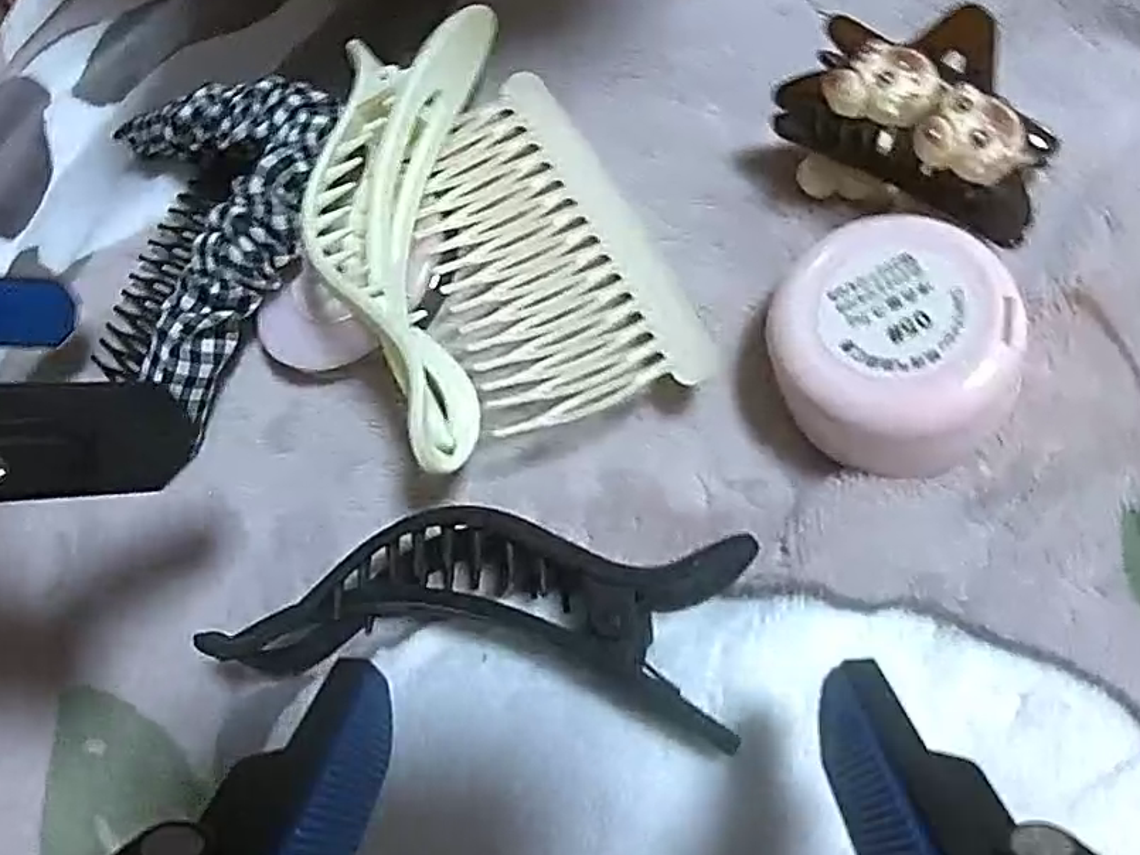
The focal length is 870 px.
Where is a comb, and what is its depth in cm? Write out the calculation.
Location: (560, 313)
Edge pixels: (438, 329), (632, 213)
Size in the image = √((632 − 438)² + (329 − 213)²) = 226 px
Real size ≈ 4.6 cm
Distance from the camera = focal length × real size ÷ size in the image = 870 × 4.6 ÷ 226 = 17.7 cm
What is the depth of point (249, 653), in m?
0.14
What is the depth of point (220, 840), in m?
0.08
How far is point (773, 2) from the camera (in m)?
0.20
